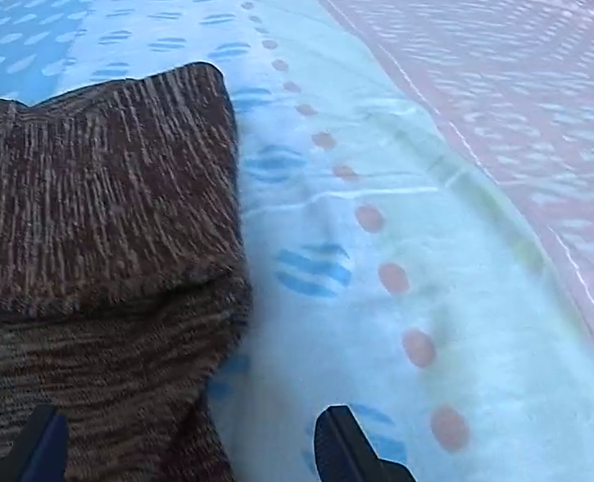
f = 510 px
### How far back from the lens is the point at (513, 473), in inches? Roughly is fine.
roughly 5in

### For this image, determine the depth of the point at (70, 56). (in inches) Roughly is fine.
roughly 15in

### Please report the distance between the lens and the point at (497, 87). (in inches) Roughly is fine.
roughly 11in

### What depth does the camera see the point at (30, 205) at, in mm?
roughly 221mm

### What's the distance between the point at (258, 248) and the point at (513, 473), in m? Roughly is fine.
roughly 0.13m

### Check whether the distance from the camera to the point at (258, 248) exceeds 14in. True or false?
false

